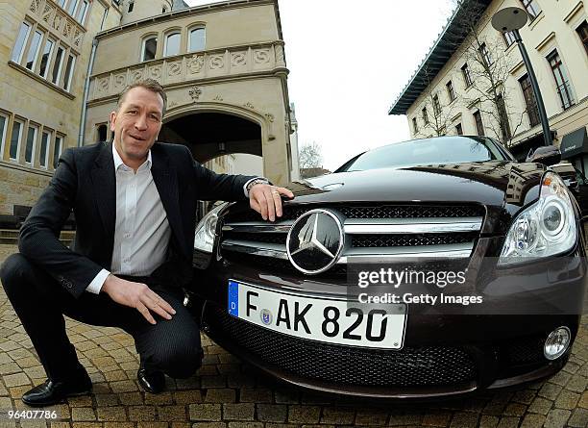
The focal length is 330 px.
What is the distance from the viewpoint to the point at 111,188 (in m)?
1.45

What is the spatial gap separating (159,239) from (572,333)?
1584mm

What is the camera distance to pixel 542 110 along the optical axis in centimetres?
597

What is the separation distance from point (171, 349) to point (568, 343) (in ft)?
4.31

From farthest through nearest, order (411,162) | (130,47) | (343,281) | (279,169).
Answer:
(130,47)
(279,169)
(411,162)
(343,281)

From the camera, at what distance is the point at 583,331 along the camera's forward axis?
1.82m

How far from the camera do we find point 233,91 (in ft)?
35.6

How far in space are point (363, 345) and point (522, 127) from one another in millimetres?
16558

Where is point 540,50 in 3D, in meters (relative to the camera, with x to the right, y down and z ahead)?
(9.57, -6.34, 12.88)

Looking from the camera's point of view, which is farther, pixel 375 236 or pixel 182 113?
pixel 182 113

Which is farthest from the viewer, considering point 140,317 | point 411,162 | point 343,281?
point 411,162

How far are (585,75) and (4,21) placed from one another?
18.6 metres

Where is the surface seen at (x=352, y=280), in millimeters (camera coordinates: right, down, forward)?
(181, 207, 1034)

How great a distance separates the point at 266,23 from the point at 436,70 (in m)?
12.5

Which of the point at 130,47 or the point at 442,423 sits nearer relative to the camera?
the point at 442,423

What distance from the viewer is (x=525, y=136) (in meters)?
13.7

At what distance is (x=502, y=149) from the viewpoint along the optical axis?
2314 mm

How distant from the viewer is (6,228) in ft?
27.5

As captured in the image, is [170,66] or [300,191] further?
[170,66]

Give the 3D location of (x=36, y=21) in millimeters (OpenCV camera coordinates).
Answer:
(-8738, -6533, 11273)

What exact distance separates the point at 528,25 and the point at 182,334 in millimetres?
17705

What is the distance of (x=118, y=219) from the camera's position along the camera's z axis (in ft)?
4.80

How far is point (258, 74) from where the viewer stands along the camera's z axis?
1075 cm
